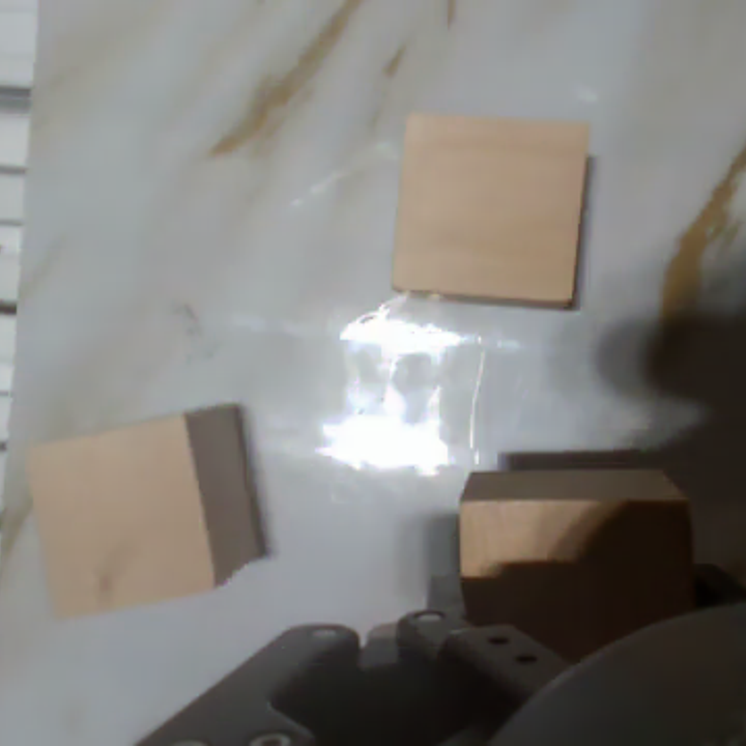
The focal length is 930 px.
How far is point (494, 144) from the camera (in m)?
0.239
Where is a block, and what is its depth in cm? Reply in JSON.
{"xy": [492, 168], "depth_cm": 23.9}
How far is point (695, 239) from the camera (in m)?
0.281
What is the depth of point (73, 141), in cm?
29.5
